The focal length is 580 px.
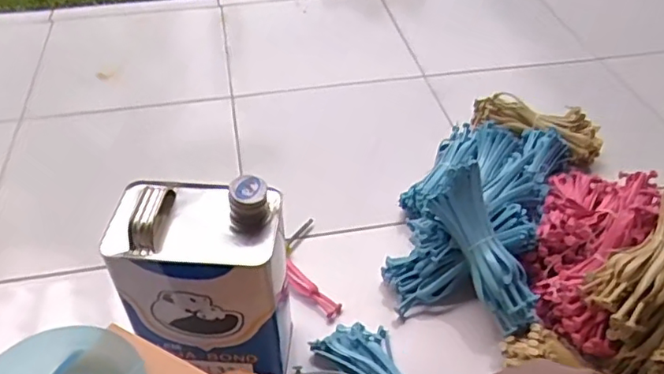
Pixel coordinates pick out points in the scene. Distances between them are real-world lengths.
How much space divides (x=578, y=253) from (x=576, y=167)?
0.814 feet

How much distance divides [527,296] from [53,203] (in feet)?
4.049

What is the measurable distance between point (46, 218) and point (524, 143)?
1211mm

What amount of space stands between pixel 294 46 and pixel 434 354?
36.85 inches

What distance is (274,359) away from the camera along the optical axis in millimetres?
657

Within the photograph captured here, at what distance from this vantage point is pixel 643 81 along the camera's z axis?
1215mm

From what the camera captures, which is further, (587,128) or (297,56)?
(297,56)

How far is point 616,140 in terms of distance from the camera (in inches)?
53.57

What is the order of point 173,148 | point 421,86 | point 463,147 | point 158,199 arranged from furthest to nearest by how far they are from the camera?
1. point 173,148
2. point 421,86
3. point 463,147
4. point 158,199

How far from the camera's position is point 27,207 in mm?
1493

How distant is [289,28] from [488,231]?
2.863 ft

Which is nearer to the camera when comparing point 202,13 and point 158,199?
point 158,199

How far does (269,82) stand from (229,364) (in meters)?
1.085

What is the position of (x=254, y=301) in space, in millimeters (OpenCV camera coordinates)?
(-77, 114, 576)

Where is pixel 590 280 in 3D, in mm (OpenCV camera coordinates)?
(292, 106, 658)

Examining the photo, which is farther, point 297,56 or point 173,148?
point 297,56

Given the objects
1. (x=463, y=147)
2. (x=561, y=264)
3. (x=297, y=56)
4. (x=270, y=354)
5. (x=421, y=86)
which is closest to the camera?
(x=270, y=354)

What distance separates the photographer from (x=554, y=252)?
0.753 m

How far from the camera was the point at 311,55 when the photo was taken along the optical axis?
152.5cm

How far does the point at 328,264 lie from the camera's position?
82.7 centimetres

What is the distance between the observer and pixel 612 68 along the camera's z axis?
1.161 m

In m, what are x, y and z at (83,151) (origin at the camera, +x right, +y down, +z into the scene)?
(-0.585, -0.083, 1.374)

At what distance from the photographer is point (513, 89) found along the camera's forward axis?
1.244 metres
